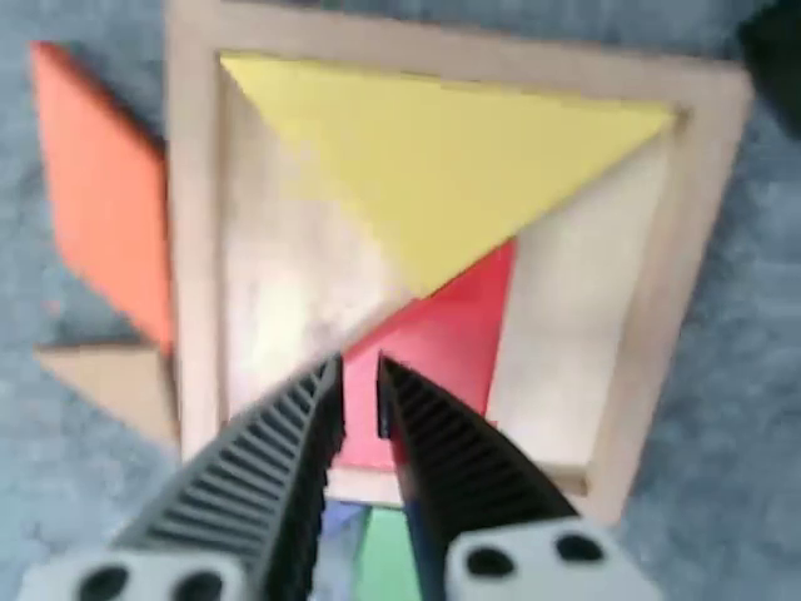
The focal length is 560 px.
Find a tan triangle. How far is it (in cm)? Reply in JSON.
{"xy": [119, 383], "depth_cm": 14.7}
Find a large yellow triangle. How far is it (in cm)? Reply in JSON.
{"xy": [438, 162], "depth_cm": 12.4}
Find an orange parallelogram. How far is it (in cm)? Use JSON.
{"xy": [107, 199], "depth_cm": 13.0}
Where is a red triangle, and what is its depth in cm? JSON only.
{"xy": [438, 358], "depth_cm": 14.3}
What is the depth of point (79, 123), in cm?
12.4
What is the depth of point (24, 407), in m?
0.161
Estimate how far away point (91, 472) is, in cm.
16.8
